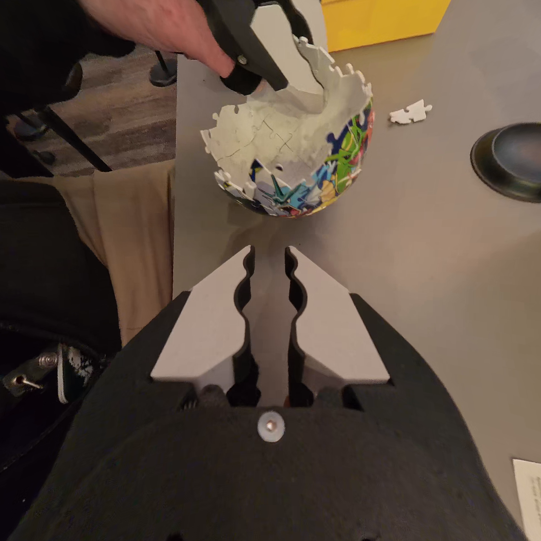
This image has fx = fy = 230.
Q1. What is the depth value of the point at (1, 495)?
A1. Roughly 134mm.

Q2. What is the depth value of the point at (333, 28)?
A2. Roughly 282mm.

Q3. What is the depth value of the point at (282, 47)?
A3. Roughly 153mm.

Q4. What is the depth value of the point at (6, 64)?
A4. Roughly 166mm.

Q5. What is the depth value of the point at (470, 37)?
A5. Roughly 284mm.

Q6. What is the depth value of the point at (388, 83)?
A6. Roughly 275mm.

